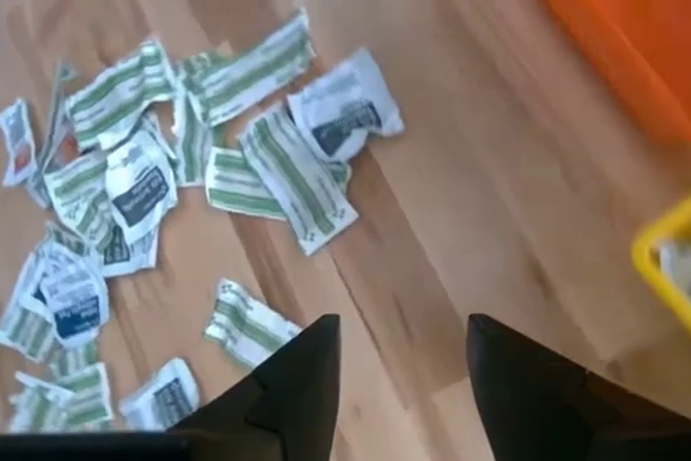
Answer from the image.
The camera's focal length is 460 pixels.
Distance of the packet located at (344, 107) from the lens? 238 millimetres
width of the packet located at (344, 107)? 51 millimetres
